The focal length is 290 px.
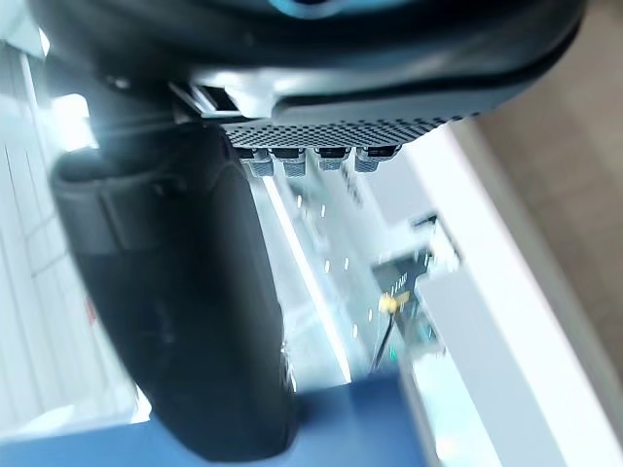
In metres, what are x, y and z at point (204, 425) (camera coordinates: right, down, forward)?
(-0.028, 0.048, 0.074)

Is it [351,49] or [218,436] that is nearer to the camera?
[351,49]

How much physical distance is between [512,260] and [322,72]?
0.20m

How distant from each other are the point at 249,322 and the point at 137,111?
0.04 meters

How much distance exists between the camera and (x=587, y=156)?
0.649 ft

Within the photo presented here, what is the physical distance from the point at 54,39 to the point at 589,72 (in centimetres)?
27.4

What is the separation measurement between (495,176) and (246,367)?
0.21 metres

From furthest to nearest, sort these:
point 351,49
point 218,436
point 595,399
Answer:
point 595,399
point 218,436
point 351,49

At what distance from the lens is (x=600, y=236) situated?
0.21m

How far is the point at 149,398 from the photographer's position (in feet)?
0.22

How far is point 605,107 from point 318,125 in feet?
0.75

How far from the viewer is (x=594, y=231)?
20.7 cm

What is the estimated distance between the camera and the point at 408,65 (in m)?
0.05

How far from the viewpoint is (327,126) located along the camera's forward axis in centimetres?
7.1

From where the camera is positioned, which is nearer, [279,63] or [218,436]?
[279,63]

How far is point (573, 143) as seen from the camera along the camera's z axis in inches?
7.89

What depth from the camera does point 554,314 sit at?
18.4cm

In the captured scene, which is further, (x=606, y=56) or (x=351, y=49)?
(x=606, y=56)

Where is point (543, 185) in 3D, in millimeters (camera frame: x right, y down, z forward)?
(163, -36, 212)

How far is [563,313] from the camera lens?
184mm

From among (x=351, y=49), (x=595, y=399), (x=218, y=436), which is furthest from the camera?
(x=595, y=399)

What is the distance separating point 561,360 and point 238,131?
0.749 feet

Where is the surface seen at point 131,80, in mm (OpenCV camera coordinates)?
(-29, -24, 47)
